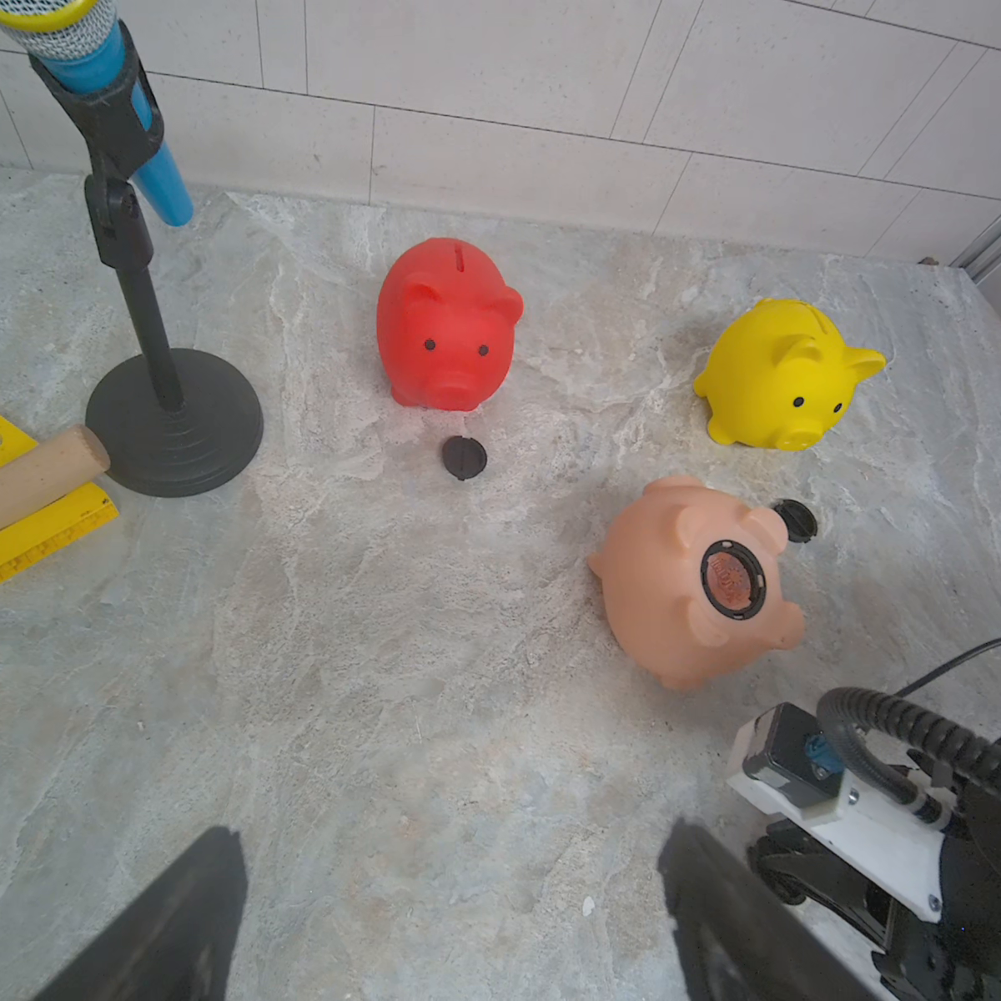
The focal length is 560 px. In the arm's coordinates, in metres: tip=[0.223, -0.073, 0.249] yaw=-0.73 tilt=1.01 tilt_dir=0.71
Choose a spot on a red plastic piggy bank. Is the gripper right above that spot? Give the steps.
Red plastic piggy bank: pixel (451, 307)
Where the gripper would land: (367, 863)
Error right in the image ≈ 0.025 m
Error up in the image ≈ 0.300 m
Image right, in the arm's axes = (cos(yaw), sin(yaw)) = (cos(-0.73), sin(-0.73)) = (0.745, -0.667)
Image up, in the arm's axes = (-sin(yaw), cos(yaw)) = (0.667, 0.745)
Move = error right × image right + error up × image up = 0.025 × (0.745, -0.667) + 0.300 × (0.667, 0.745) = (0.219, 0.207) m
Target = tip + move = (0.223, -0.073) + (0.219, 0.207) = (0.442, 0.134) m
Distance to move = √(0.219² + 0.207²) = 0.301 m
Lined up (within 0.02 m)? 0.301 ≥ 0.02, so no
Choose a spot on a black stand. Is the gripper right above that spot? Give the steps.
Black stand: pixel (173, 408)
Where the gripper would land: (367, 863)
Error right in the image ≈ -0.148 m
Error up in the image ≈ 0.245 m
Image right, in the arm's axes = (cos(yaw), sin(yaw)) = (cos(-0.73), sin(-0.73)) = (0.745, -0.667)
Image up, in the arm's axes = (-sin(yaw), cos(yaw)) = (0.667, 0.745)
Move = error right × image right + error up × image up = -0.148 × (0.745, -0.667) + 0.245 × (0.667, 0.745) = (0.053, 0.281) m
Target = tip + move = (0.223, -0.073) + (0.053, 0.281) = (0.276, 0.208) m
Distance to move = √(0.053² + 0.281²) = 0.286 m
Lined up (within 0.02 m)? 0.286 ≥ 0.02, so no
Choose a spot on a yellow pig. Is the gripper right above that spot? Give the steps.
Yellow pig: pixel (779, 377)
Where the gripper would land: (367, 863)
Error right in the image ≈ 0.285 m
Error up in the image ≈ 0.304 m
Image right, in the arm's axes = (cos(yaw), sin(yaw)) = (cos(-0.73), sin(-0.73)) = (0.745, -0.667)
Image up, in the arm's axes = (-sin(yaw), cos(yaw)) = (0.667, 0.745)
Move = error right × image right + error up × image up = 0.285 × (0.745, -0.667) + 0.304 × (0.667, 0.745) = (0.415, 0.036) m
Target = tip + move = (0.223, -0.073) + (0.415, 0.036) = (0.638, -0.037) m
Distance to move = √(0.415² + 0.036²) = 0.417 m
Lined up (within 0.02 m)? 0.417 ≥ 0.02, so no
